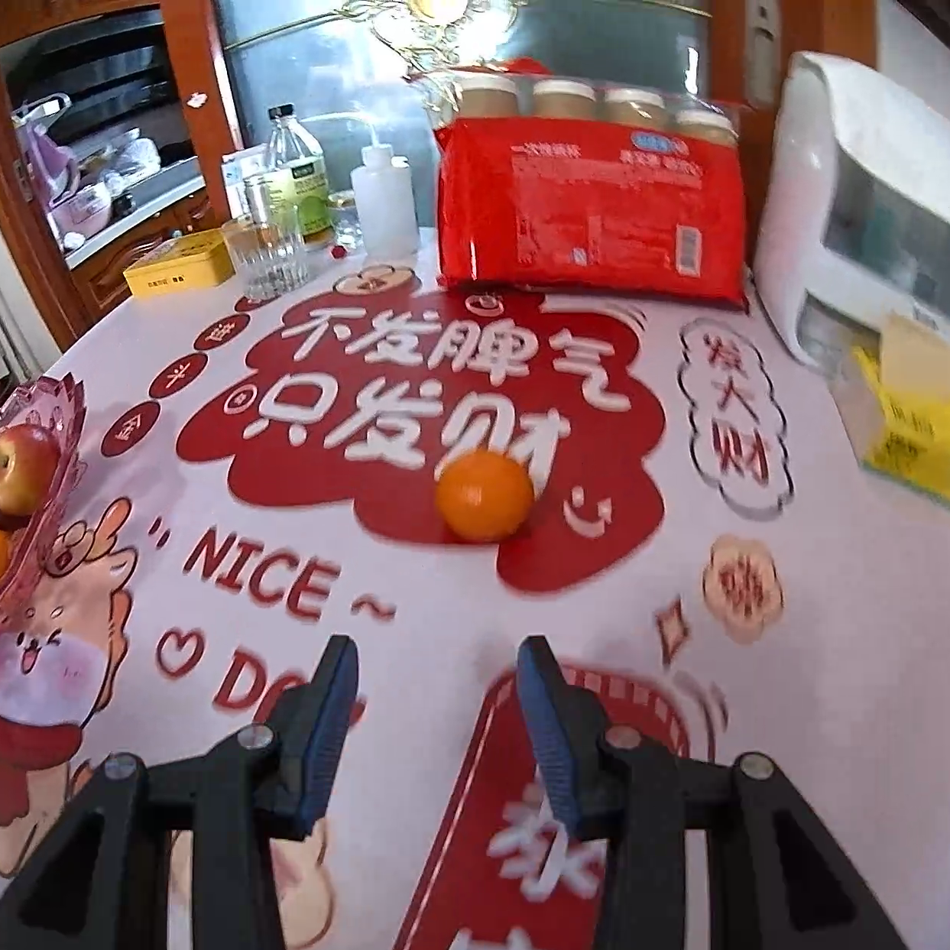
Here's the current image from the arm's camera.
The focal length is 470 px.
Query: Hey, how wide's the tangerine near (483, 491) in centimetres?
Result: 4.4 centimeters
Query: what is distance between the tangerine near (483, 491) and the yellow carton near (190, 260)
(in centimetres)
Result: 49.9 centimeters
